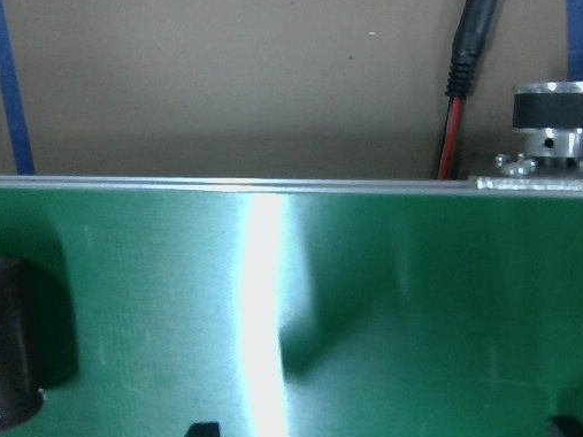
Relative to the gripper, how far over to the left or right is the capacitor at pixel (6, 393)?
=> Left 11.8cm
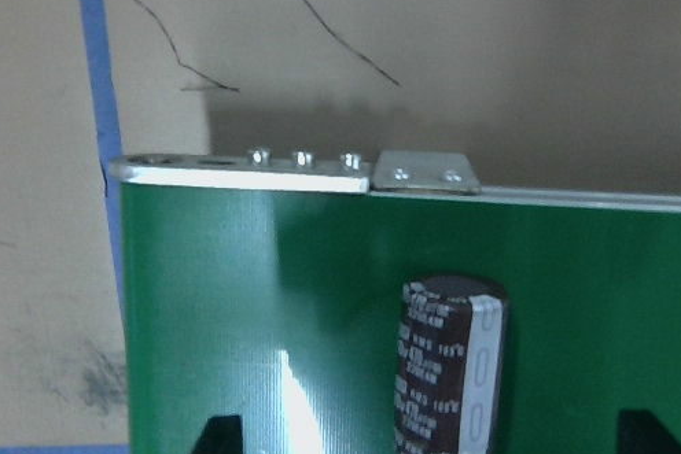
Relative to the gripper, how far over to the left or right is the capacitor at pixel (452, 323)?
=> Right 1.0cm
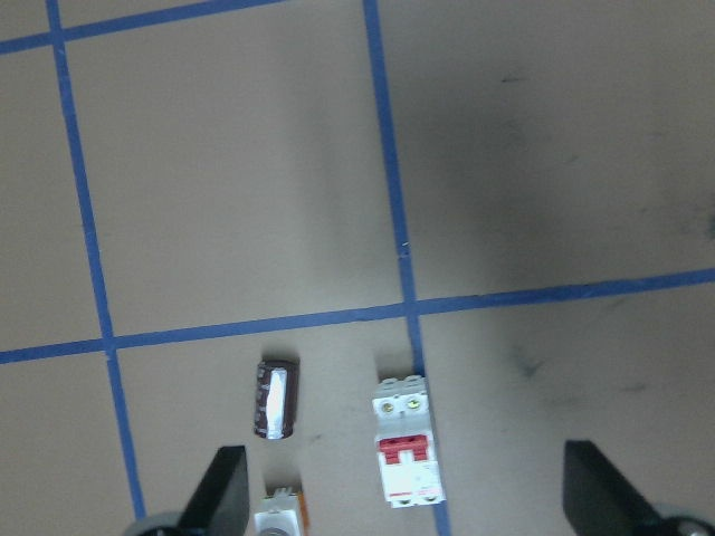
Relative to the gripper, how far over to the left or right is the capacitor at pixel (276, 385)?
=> Left 7.3cm
